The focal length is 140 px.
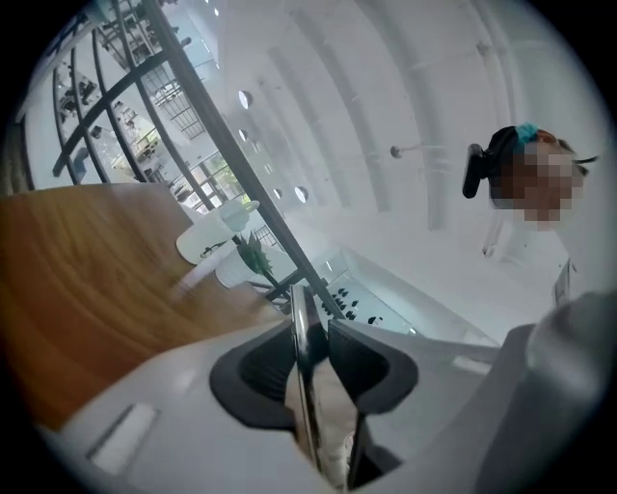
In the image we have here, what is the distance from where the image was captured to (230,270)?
1.211 feet

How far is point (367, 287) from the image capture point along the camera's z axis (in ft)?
13.776

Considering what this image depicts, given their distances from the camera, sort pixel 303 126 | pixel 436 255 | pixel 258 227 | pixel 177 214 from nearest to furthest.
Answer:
1. pixel 177 214
2. pixel 436 255
3. pixel 303 126
4. pixel 258 227

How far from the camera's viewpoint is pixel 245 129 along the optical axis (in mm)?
4395

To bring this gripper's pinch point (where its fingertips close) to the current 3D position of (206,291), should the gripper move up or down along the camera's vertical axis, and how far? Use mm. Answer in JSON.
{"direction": "down", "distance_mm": 47}

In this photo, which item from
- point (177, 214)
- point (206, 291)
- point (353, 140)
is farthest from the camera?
point (353, 140)

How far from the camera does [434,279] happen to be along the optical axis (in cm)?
184.7

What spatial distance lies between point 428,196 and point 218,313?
325.4 cm

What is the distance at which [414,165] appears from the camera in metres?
2.115

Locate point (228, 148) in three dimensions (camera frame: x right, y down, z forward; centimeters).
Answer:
(-33.0, -40.2, 47.2)

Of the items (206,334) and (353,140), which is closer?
(206,334)

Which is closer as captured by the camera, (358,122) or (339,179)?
(358,122)

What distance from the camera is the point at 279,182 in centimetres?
599.1

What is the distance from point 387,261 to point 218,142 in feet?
9.346

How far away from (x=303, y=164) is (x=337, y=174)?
1563 millimetres

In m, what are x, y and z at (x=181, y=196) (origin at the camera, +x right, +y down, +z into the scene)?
(-5.043, -2.037, 4.450)

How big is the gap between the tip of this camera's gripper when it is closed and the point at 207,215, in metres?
0.322

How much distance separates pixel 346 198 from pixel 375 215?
113.8 centimetres

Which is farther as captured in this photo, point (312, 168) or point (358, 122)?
point (312, 168)

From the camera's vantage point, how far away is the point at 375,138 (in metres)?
2.415

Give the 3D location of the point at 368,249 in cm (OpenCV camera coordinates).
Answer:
(124.6, 2.9, 296.8)

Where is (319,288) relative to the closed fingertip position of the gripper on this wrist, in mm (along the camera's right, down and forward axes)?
(56, 218, 854)

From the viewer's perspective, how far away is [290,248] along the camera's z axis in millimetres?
762

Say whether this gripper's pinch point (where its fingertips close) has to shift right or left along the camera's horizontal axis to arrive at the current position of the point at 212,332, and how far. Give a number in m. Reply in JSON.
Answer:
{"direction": "left", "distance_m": 0.190}

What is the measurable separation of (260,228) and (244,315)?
6.223 meters

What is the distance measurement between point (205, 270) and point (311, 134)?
183.63 inches

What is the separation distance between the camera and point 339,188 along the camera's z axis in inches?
168.10
